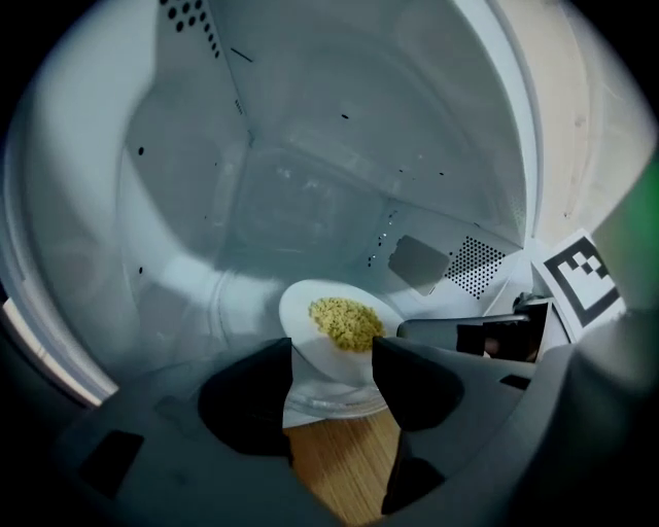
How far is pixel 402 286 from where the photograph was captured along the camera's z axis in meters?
0.255

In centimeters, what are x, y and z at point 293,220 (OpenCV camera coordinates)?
(-7.1, -7.6, 27.6)

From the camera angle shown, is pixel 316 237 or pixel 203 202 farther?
pixel 316 237

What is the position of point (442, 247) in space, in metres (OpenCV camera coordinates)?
(0.162, -0.021, 0.203)

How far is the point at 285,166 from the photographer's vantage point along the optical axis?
0.728ft

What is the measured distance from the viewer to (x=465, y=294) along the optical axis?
0.163 metres

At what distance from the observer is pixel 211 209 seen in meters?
0.158

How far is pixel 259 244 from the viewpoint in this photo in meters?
0.265

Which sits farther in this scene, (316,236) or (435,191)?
(316,236)

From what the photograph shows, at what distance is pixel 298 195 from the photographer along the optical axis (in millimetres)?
256

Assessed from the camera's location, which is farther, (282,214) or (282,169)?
(282,214)

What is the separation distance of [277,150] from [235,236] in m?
0.151

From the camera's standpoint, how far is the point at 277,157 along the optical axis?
20.8 centimetres

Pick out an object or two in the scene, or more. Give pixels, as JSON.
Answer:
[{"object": "plate", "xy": [309, 331]}]

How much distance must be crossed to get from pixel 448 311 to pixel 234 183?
1.143ft

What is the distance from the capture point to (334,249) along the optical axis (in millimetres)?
332

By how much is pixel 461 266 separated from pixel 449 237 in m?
0.046

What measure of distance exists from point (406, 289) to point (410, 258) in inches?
2.10
